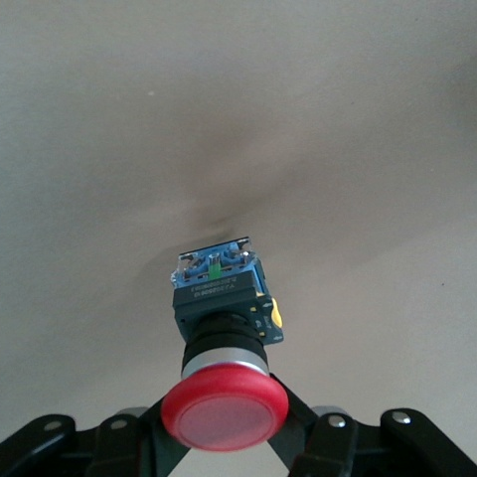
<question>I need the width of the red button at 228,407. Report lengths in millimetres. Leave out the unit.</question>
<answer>37</answer>
